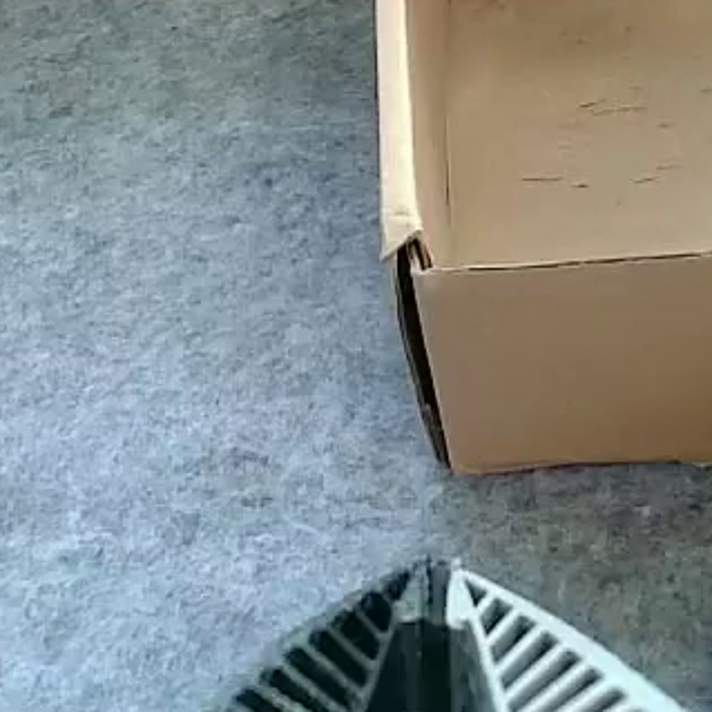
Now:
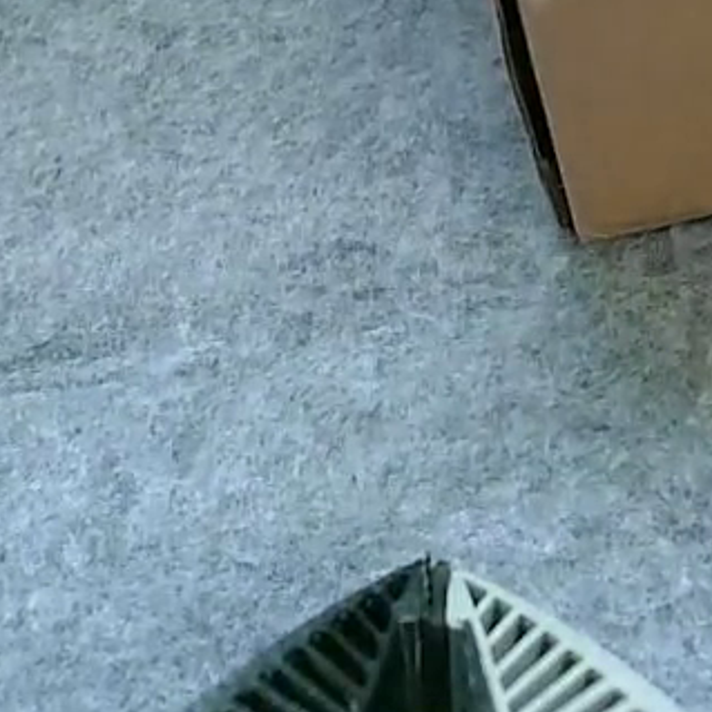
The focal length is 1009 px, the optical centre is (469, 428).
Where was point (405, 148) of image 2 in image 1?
[305, 372]
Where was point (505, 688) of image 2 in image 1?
on the gripper
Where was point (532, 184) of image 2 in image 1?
[416, 418]
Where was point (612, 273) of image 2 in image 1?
[481, 505]
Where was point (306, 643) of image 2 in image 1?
on the gripper
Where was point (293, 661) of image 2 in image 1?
on the gripper
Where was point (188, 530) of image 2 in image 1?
out of view
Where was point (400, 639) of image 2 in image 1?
on the gripper
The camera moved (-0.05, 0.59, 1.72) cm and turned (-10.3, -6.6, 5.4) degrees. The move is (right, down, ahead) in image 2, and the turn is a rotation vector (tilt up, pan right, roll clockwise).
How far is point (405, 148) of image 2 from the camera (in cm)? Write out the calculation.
Same point in image 1: (305, 372)
Lens distortion: small
Without the rotation = (305, 372) rotated by (10.3, 6.6, -5.4) degrees = (407, 199)
Parallax in y = 199 - 148 = 51 px
Pixels from centre = 199 - 428 = -229 px
Depth = (focal length * move down - pixels from centre * move ahead) / parallax = (1009 * 0.59 - (-229) * 1.72) / 51 = (595.31 - (-393.88)) / 51 = 989.19 / 51 = 19.4 cm
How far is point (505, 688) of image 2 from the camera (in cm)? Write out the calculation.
Same point in image 1: it moves with the camera, so can't triangulate
Depth ~ 10.5 cm
